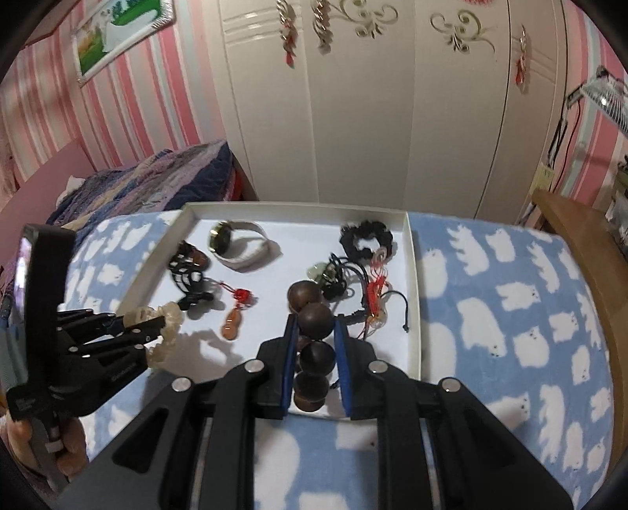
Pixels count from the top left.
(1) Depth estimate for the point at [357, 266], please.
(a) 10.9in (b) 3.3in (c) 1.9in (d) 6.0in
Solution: (a)
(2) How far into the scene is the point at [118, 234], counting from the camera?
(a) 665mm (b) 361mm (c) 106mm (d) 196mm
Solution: (b)
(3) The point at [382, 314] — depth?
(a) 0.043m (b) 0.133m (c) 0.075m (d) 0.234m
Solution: (d)
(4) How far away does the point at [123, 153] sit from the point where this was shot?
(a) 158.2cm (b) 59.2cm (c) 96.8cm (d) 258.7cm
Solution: (a)
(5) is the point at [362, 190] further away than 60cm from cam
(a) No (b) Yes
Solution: (b)
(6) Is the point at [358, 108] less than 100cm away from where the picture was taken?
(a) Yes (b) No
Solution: (a)
